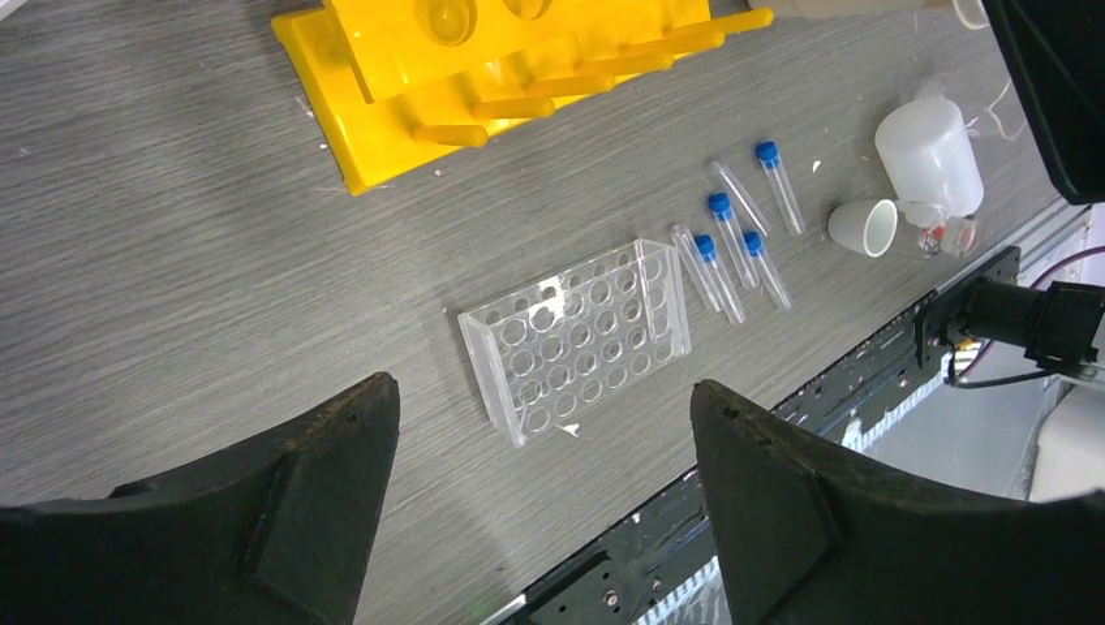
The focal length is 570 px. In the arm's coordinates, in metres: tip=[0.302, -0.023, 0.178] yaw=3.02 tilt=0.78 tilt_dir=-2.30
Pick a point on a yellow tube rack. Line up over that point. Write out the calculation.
Yellow tube rack: pixel (428, 77)
Going straight down, the gripper lands at: (386, 279)
Gap right in the picture ≈ -0.004 m
Gap up in the picture ≈ 0.085 m
Picture right, in the arm's axes = (cos(yaw), sin(yaw)) = (cos(3.02), sin(3.02)) = (-0.993, 0.121)
Picture up, in the arm's axes = (-sin(yaw), cos(yaw)) = (-0.121, -0.993)
Move = gap right * picture right + gap up * picture up = -0.004 * (-0.993, 0.121) + 0.085 * (-0.121, -0.993) = (-0.006, -0.085) m
Goal = tip + move = (0.302, -0.023) + (-0.006, -0.085) = (0.296, -0.108) m
Length of the move = sqrt((-0.006)^2 + (-0.085)^2) = 0.085 m
Lined up before the move (within 0.02 m)? 0.085 >= 0.02, so no
